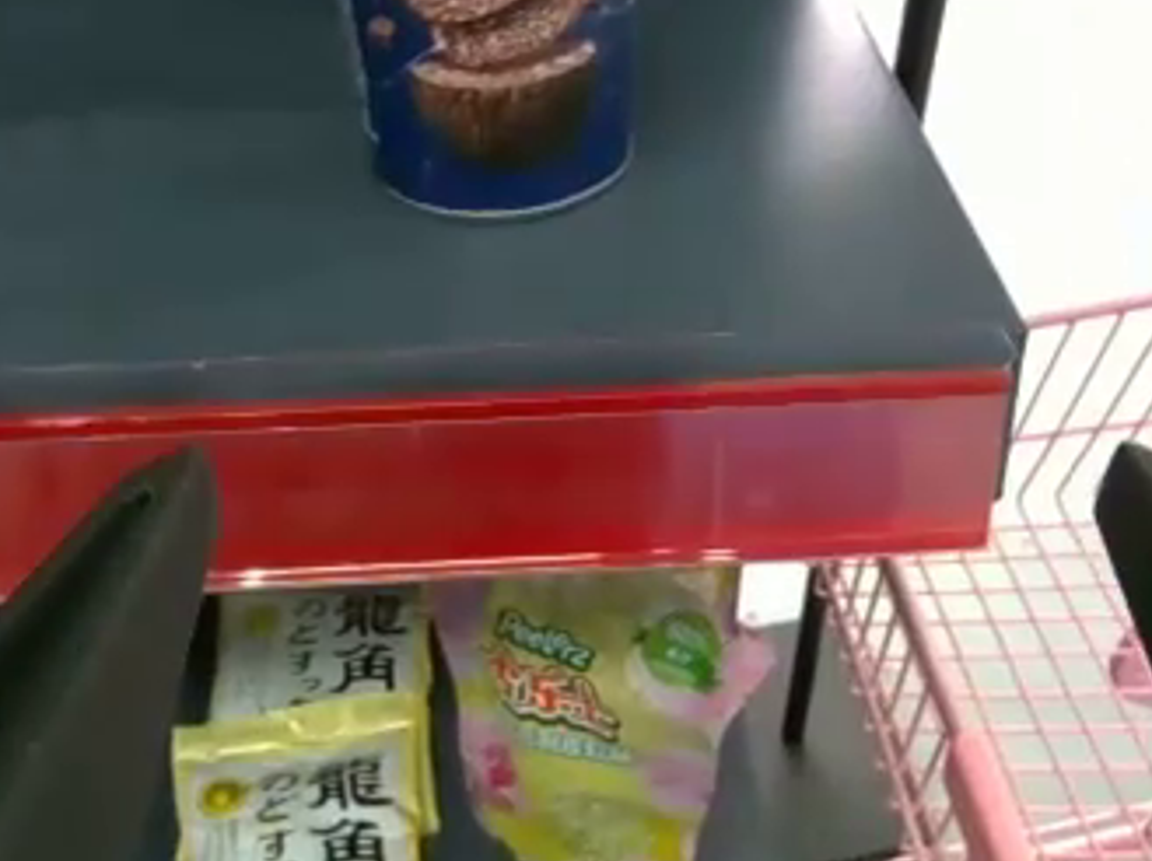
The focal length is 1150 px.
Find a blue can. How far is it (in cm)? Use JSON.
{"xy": [484, 54], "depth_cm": 25.7}
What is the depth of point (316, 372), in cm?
25.1
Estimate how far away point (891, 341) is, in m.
0.265
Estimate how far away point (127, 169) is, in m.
0.310
